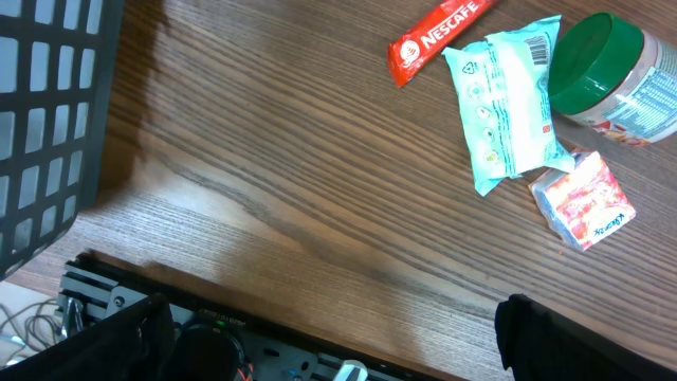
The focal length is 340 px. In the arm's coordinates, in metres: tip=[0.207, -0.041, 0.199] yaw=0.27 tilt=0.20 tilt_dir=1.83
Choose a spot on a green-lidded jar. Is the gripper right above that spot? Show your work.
Green-lidded jar: pixel (611, 85)
Going straight down, the gripper lands at: (337, 167)
Error right in the picture ≈ 0.177 m
Error up in the picture ≈ 0.069 m
Picture right, in the arm's axes = (cos(yaw), sin(yaw)) = (cos(0.27), sin(0.27)) = (0.964, 0.267)
Picture up, in the arm's axes = (-sin(yaw), cos(yaw)) = (-0.267, 0.964)
Move = error right × picture right + error up × picture up = 0.177 × (0.964, 0.267) + 0.069 × (-0.267, 0.964) = (0.152, 0.114) m
New position = tip + move = (0.207, -0.041) + (0.152, 0.114) = (0.359, 0.073) m
Length of the move = √(0.152² + 0.114²) = 0.190 m
Lined up (within 0.02 m)? 0.190 ≥ 0.02, so no
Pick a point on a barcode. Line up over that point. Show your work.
Barcode: pixel (536, 42)
Going straight down, the gripper lands at: (337, 167)
Error right in the picture ≈ 0.141 m
Error up in the picture ≈ 0.099 m
Picture right, in the arm's axes = (cos(yaw), sin(yaw)) = (cos(0.27), sin(0.27)) = (0.964, 0.267)
Picture up, in the arm's axes = (-sin(yaw), cos(yaw)) = (-0.267, 0.964)
Move = error right × picture right + error up × picture up = 0.141 × (0.964, 0.267) + 0.099 × (-0.267, 0.964) = (0.109, 0.133) m
New position = tip + move = (0.207, -0.041) + (0.109, 0.133) = (0.316, 0.092) m
Length of the move = √(0.109² + 0.133²) = 0.172 m
Lined up to begin with (within 0.02 m)? 0.172 ≥ 0.02, so no
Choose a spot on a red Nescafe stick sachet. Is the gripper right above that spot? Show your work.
Red Nescafe stick sachet: pixel (424, 41)
Going straight down, the gripper lands at: (337, 167)
Error right in the picture ≈ 0.066 m
Error up in the picture ≈ 0.102 m
Picture right, in the arm's axes = (cos(yaw), sin(yaw)) = (cos(0.27), sin(0.27)) = (0.964, 0.267)
Picture up, in the arm's axes = (-sin(yaw), cos(yaw)) = (-0.267, 0.964)
Move = error right × picture right + error up × picture up = 0.066 × (0.964, 0.267) + 0.102 × (-0.267, 0.964) = (0.036, 0.116) m
New position = tip + move = (0.207, -0.041) + (0.036, 0.116) = (0.243, 0.075) m
Length of the move = √(0.036² + 0.116²) = 0.121 m
Lined up (within 0.02 m)? 0.121 ≥ 0.02, so no
